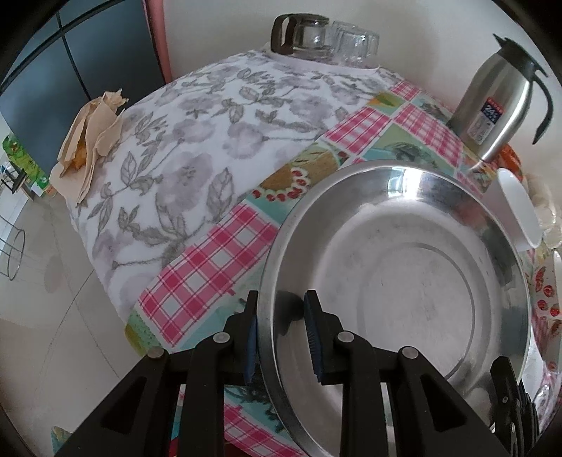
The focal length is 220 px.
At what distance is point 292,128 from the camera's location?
0.22 m

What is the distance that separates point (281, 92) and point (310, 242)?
0.25 meters

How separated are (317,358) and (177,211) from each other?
0.540 ft

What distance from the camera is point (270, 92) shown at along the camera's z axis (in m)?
0.26

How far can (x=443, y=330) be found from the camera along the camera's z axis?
0.380ft

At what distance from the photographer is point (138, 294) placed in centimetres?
14.5

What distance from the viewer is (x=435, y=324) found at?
0.12 metres

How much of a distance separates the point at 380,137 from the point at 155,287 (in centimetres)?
29.0

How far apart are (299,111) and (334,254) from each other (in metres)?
0.20

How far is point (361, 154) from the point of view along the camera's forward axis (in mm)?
211

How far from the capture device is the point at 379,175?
0.15m

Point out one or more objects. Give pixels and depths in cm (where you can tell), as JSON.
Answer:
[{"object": "crumpled paper napkin", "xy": [88, 141]}, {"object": "steel thermos", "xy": [499, 102]}, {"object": "large steel plate", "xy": [415, 281], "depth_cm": 13.4}]

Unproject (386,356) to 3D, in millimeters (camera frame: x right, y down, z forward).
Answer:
(40, 44, 66)

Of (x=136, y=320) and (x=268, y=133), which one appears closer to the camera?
(x=136, y=320)

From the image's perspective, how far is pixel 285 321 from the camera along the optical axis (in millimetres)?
110

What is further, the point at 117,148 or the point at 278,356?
the point at 117,148

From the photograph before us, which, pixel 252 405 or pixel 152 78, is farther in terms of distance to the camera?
pixel 152 78

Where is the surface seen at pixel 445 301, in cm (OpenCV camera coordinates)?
(12.7, 4.6, 12.5)
